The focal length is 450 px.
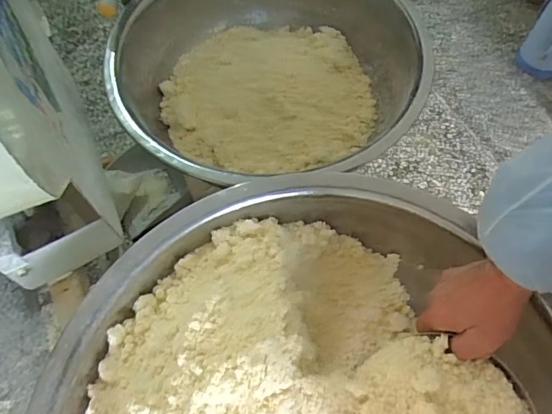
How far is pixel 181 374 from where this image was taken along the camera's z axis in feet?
1.363

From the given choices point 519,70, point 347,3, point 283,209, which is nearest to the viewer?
point 283,209

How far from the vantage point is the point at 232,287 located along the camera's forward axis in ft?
1.542

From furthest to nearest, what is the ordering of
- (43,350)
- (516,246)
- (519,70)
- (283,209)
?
1. (519,70)
2. (43,350)
3. (283,209)
4. (516,246)

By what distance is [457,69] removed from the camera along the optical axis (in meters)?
1.636

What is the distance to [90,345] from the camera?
48.8 centimetres

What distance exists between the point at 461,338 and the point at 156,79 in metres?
0.707

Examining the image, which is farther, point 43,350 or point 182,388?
point 43,350

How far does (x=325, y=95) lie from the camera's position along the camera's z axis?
83.5 centimetres

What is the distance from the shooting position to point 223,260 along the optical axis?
1.719 feet

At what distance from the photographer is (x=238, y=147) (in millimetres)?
816

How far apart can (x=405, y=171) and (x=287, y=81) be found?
758 millimetres

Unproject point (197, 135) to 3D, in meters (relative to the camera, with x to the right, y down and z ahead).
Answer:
(-0.143, -0.132, 0.837)

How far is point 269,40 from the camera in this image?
0.889m

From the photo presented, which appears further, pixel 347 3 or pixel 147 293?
pixel 347 3

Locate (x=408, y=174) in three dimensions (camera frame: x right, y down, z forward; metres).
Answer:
(0.434, -0.107, 1.449)

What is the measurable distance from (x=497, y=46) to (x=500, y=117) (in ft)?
1.236

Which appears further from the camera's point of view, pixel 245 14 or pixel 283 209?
pixel 245 14

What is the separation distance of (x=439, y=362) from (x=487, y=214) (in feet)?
0.474

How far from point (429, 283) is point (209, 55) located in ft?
1.978

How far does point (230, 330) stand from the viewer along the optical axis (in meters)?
0.432

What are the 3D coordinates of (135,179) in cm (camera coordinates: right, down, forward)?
(-40.2, -8.0, 132.4)

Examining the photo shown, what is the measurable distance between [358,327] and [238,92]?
0.460 meters
